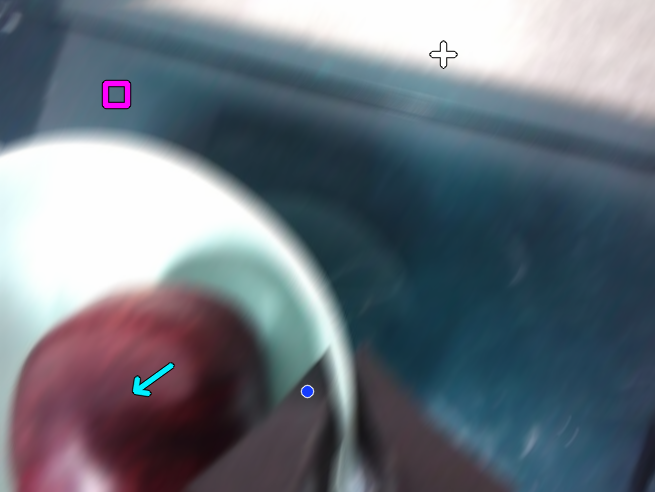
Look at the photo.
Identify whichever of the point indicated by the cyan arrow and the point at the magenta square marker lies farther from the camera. Probably the point at the magenta square marker.
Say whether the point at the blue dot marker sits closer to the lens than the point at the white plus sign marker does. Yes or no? yes
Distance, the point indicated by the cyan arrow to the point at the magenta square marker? Straight line: 11 centimetres.
